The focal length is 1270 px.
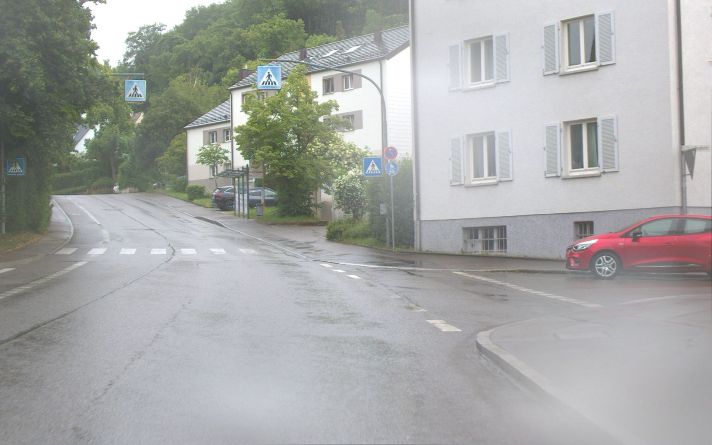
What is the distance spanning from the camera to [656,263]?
89.8 ft

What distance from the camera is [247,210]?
7635cm

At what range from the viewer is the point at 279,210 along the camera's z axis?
2899 inches

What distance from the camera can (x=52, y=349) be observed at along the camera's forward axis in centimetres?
1307

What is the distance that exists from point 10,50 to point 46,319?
963 inches

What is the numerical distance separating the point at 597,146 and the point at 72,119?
60.0 feet

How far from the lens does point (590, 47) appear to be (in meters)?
36.1

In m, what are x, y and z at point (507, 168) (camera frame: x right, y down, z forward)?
(4.36, -1.39, 35.88)

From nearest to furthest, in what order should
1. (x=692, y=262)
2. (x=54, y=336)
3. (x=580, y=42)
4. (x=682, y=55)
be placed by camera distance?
(x=54, y=336) < (x=692, y=262) < (x=682, y=55) < (x=580, y=42)

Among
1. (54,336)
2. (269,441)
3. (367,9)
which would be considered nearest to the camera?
(269,441)

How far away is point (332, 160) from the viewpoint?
2627 inches

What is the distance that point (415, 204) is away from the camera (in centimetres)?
3900

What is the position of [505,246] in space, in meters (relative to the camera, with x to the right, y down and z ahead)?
(4.34, 0.79, 36.27)

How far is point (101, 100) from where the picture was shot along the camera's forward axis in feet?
147

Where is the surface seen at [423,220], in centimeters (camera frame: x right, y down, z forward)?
(214, 8, 3894)

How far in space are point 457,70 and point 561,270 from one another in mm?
9605

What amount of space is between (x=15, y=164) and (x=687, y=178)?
78.6 ft

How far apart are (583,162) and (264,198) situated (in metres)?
46.9

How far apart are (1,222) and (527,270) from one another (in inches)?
682

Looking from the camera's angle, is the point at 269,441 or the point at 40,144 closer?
the point at 269,441

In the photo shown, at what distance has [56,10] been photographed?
4055 cm

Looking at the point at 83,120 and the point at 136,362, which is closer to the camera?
the point at 136,362

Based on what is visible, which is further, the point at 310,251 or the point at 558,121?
the point at 310,251
